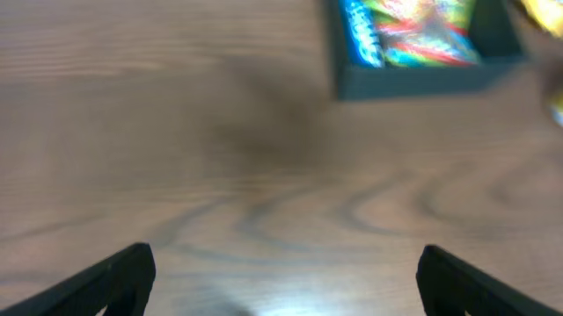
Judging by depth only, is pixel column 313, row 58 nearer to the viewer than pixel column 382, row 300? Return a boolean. false
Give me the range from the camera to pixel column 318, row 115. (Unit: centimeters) approx. 35.9cm
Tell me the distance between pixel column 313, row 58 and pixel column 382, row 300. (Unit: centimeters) approx. 30.4cm
